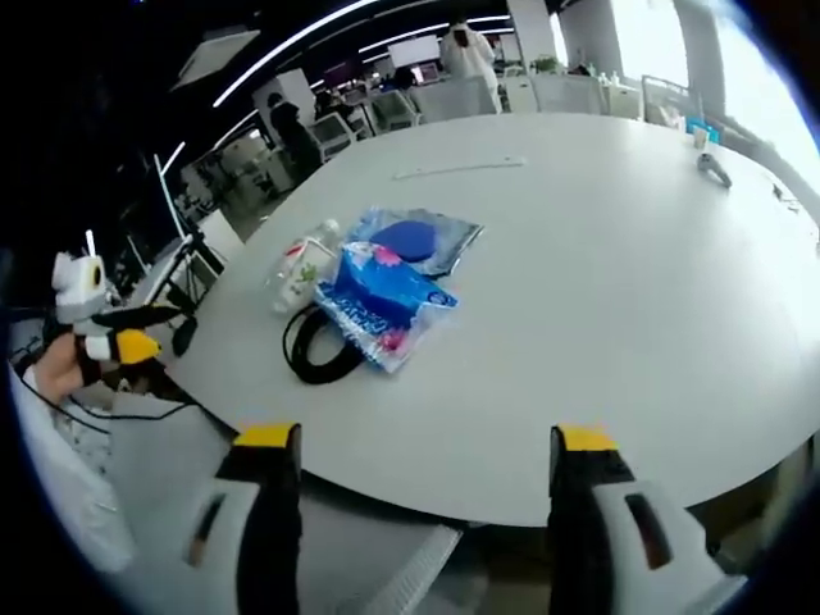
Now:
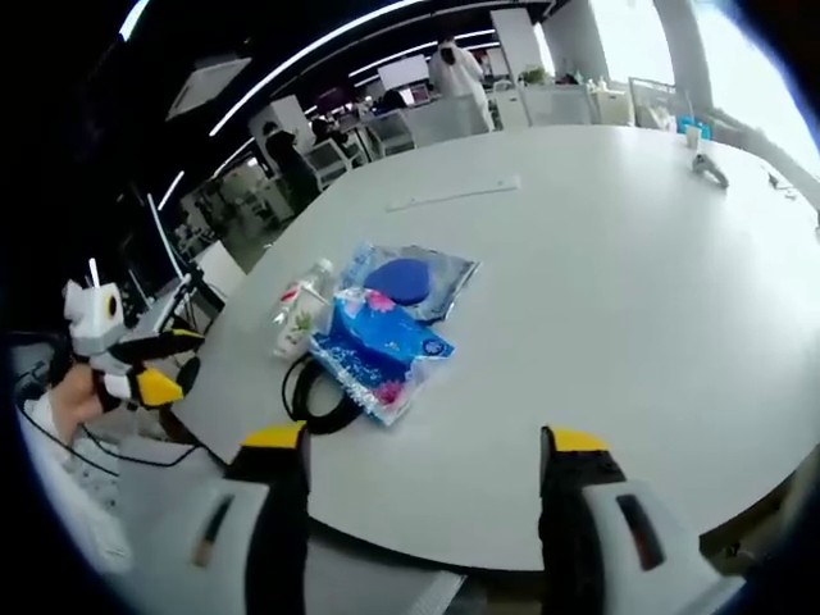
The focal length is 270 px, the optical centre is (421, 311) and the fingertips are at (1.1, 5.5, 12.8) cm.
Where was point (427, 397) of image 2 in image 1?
[430, 346]
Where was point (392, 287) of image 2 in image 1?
[398, 245]
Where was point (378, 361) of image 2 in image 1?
[383, 310]
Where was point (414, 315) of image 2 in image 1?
[420, 270]
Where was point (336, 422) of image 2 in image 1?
[337, 370]
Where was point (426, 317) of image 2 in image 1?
[431, 272]
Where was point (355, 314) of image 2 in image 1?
[362, 266]
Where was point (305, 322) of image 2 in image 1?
[311, 273]
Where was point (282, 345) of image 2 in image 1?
[285, 296]
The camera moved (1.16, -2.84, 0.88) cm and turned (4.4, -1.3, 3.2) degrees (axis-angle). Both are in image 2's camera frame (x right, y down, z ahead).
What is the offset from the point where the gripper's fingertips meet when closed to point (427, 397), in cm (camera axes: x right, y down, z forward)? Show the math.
In image 1: (430, 346)
Lens distortion: too large to triangulate
Depth ≈ 24.8 cm
Right of the camera ≈ 0.6 cm
Down from the camera ≈ 8.3 cm
From the fingertips = (right, down, depth) − fingertips = (0.6, 8.3, 24.8) − (1.1, 5.5, 12.8) = (-0.5, 2.8, 12.0) cm
Would the fingertips close on that exact spot? no
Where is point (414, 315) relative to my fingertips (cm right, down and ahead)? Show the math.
In image 1: (420, 270)
Lens distortion: small
Corrected for the turn = (420, 270) rotated by (-4.4, 1.3, -3.2) degrees = (424, 291)
Parallax in y = 291 − 315 = -24 px
Pixels from centre = 291 − 311 = -20 px
Depth = (focal length × move down − pixels from centre × move ahead) / parallax = (270 × (-2.84) − (-20) × 0.88) / (-24) = (-766.8 − (-17.6)) / (-24) = -749.2 / (-24) = 31.2 cm
Right of the camera = (x − centre x) × depth / focal length = (414 − 421) × 31.2 / 270 = -0.8 cm
Down from the camera = (y − centre y) × depth / focal length = (315 − 311) × 31.2 / 270 = 0.5 cm
From the fingertips = (right, down, depth) − fingertips = (-0.8, 0.5, 31.2) − (1.1, 5.5, 12.8) = (-1.9, -5.0, 18.4) cm
Would the fingertips close on that exact spot? no
